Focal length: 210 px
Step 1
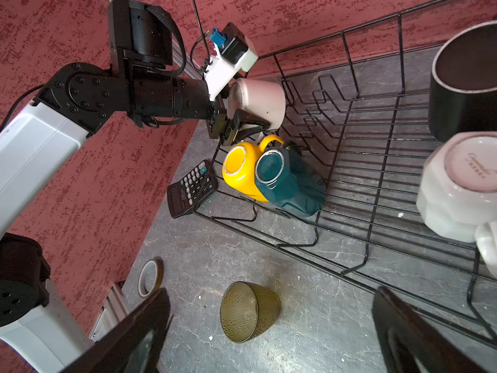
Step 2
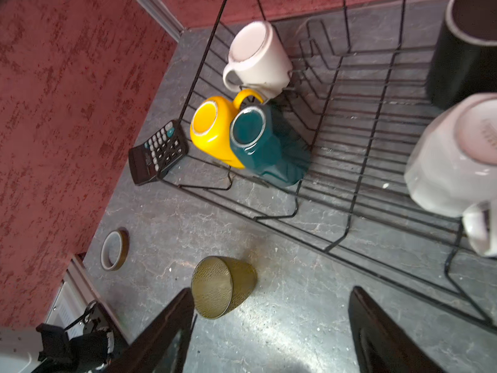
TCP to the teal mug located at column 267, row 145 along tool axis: 162 millimeters
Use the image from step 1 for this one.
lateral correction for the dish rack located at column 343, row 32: right
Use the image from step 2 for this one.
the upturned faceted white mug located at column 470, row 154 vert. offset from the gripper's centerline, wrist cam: 38 millimeters up
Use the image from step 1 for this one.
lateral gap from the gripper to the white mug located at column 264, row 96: 2 millimeters left
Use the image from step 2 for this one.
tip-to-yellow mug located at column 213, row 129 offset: 71 millimeters left, 17 millimeters up and 226 millimeters forward
